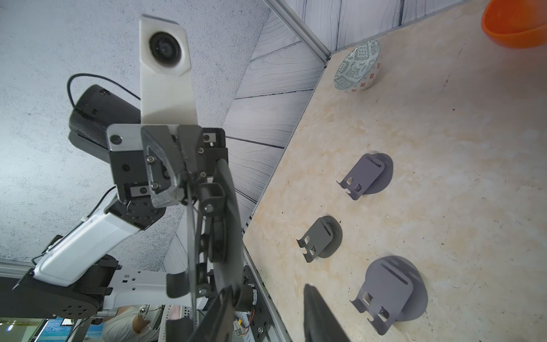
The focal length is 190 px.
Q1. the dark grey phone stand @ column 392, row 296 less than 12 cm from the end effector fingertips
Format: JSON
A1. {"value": false}

